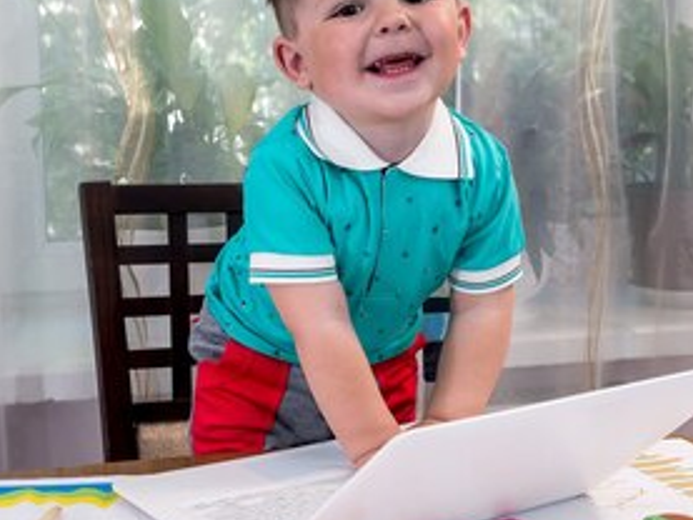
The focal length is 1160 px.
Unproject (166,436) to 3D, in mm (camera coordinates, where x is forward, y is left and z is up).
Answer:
(1388, 214, -209)

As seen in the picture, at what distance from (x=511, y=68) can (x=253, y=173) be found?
2.66 feet

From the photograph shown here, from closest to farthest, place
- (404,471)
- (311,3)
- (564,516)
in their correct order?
(404,471) → (564,516) → (311,3)

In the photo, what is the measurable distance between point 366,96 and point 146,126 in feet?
2.18

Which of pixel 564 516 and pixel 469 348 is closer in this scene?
pixel 564 516

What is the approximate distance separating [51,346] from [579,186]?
0.87 m

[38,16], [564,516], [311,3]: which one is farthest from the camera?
[38,16]

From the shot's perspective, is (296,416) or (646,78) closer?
(296,416)

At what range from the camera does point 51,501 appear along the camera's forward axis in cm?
94

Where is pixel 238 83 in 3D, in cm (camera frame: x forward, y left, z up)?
(174, 16, 27)

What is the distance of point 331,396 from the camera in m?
1.04

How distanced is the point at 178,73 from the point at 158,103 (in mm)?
53

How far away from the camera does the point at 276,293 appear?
1101 millimetres

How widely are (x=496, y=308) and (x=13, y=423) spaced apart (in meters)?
0.93

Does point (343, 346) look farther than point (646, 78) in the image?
No

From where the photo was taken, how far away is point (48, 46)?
1685 millimetres

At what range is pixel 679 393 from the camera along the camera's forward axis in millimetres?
844

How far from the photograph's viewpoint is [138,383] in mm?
1721

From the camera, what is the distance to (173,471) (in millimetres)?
1014

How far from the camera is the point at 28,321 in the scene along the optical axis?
1757 millimetres

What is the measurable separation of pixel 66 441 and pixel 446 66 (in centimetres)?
101

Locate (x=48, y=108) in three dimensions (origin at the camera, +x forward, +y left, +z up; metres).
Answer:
(1.69, 0.44, 0.22)

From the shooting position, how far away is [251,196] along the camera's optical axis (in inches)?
45.5
